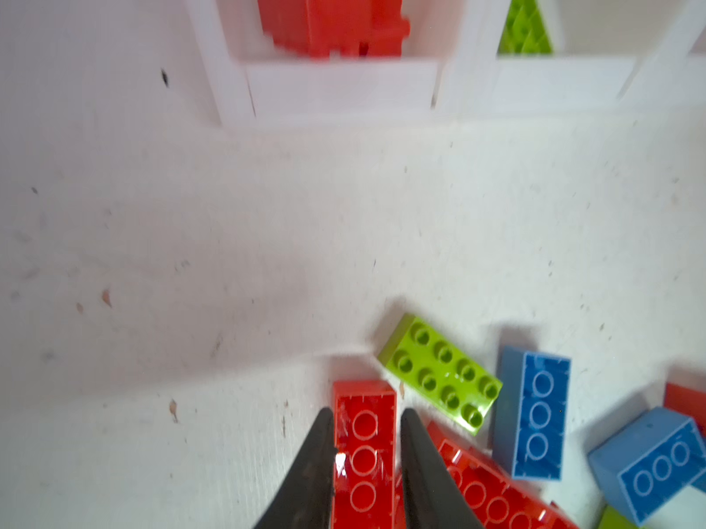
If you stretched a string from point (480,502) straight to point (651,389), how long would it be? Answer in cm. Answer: Just about 15.3 centimeters.
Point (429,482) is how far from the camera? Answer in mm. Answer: About 65 millimeters from the camera.
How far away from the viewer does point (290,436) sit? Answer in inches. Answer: It's roughly 6.6 inches from the lens.
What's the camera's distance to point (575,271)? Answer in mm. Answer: 197 millimeters, roughly.
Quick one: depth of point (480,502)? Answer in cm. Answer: That's 15.7 centimeters.
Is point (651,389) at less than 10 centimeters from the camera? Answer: no
